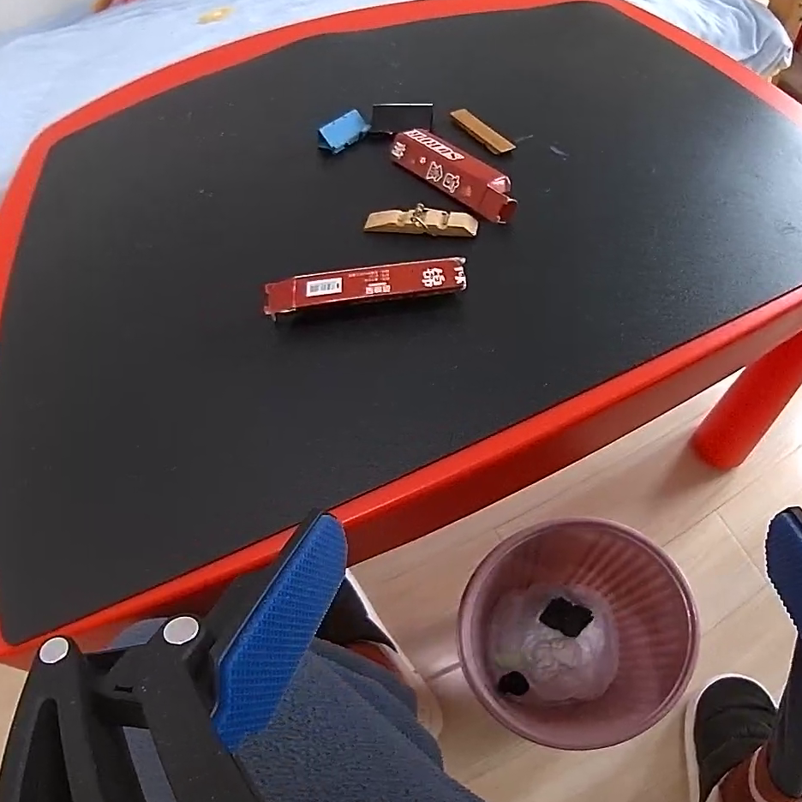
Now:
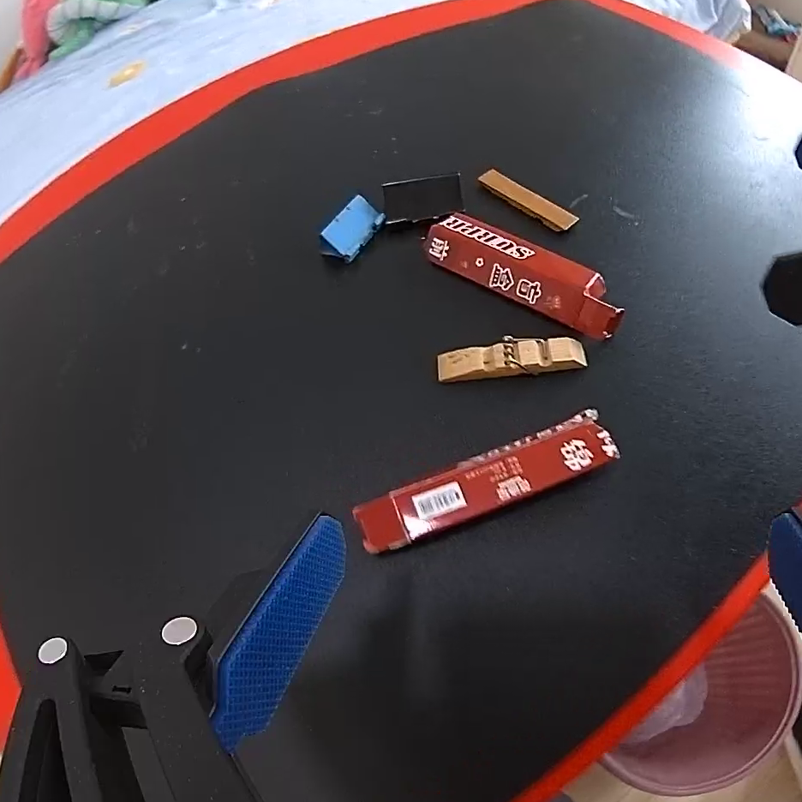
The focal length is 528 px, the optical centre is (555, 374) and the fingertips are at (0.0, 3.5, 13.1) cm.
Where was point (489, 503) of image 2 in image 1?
[357, 294]
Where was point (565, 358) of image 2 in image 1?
[457, 225]
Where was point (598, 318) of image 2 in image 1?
[494, 204]
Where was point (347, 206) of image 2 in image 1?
[343, 116]
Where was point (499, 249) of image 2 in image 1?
[439, 153]
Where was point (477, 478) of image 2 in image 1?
[355, 277]
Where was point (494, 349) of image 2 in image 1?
[408, 212]
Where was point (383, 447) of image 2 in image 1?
[307, 263]
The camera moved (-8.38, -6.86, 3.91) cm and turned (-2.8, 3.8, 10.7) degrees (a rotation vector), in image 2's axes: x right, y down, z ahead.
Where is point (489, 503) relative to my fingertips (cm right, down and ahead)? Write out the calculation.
Same point in image 1: (357, 294)
Lens distortion: small
Corrected for the turn = (357, 294) rotated by (2.8, -3.8, -10.7) degrees = (300, 308)
Shift in y = 308 - 503 = -195 px
Pixels from centre = 308 - 374 = -66 px
Depth = (focal length * move down - pixels from centre * move ahead) / shift = (528 * (-6.86) - (-66) * 3.91) / (-195) = (-3622.08 - (-258.06)) / (-195) = -3364.02 / (-195) = 17.3 cm
Right of the camera = (x - centre x) * depth / focal length = (489 - 555) * 17.3 / 528 = -2.2 cm
Down from the camera = (y - centre y) * depth / focal length = (503 - 374) * 17.3 / 528 = 4.2 cm
Offset = (right, down, depth) - fingertips = (-2.2, 4.2, 17.3) - (0.0, 3.5, 13.1) = (-2.2, 0.7, 4.2) cm
Is that point where the fingertips would close? no
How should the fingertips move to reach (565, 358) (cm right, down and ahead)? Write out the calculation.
Same point in image 1: (457, 225)
Lens distortion: small
Corrected for the turn = (457, 225) rotated by (2.8, -3.8, -10.7) degrees = (389, 219)
Shift in x = 389 - 565 = -176 px
Pixels from centre = 389 - 555 = -166 px
Depth = (focal length * move right - pixels from centre * move ahead) / shift = (528 * (-8.38) - (-166) * 3.91) / (-176) = (-4424.64 - (-649.06)) / (-176) = -3775.58 / (-176) = 21.5 cm
Right of the camera = (x - centre x) * depth / focal length = (565 - 555) * 21.5 / 528 = 0.4 cm
Down from the camera = (y - centre y) * depth / focal length = (358 - 374) * 21.5 / 528 = -0.7 cm
Offset = (right, down, depth) - fingertips = (0.4, -0.7, 21.5) - (0.0, 3.5, 13.1) = (0.4, -4.2, 8.4) cm
Is that point where the fingertips would close? no
